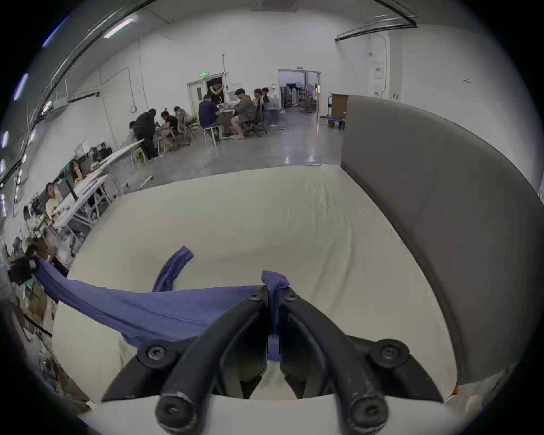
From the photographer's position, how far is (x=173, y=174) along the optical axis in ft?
7.944

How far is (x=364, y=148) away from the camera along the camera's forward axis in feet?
2.422

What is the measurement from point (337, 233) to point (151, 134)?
428.4 cm

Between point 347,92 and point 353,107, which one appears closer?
point 353,107

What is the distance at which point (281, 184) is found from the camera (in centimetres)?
91.0

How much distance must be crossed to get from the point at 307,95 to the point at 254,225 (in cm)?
688.5

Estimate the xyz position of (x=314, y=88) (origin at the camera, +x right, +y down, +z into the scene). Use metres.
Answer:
(1.719, -5.199, 4.994)

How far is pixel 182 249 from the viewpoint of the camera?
58.5 centimetres

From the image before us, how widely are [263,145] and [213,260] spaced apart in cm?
307.8

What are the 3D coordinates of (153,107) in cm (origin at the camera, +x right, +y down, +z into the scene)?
(-484.9, -450.7, 432.9)

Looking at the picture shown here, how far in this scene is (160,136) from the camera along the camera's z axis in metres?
3.225

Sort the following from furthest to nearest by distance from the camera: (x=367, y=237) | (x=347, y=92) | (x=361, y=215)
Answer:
1. (x=347, y=92)
2. (x=361, y=215)
3. (x=367, y=237)

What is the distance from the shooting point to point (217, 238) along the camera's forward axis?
2.074 feet

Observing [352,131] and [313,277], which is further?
[352,131]

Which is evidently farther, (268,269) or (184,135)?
(184,135)

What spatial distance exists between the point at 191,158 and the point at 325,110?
228.17 inches

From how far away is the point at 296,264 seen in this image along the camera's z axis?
52.1 cm

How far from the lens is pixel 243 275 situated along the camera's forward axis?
1.655ft

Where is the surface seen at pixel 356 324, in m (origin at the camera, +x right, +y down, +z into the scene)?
(0.238, 0.302, 0.350)

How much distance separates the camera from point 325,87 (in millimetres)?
4931

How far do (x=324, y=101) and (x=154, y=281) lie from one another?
295.72 inches

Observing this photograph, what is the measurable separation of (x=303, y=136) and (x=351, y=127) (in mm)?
3128

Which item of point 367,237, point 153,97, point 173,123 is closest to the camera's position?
point 367,237
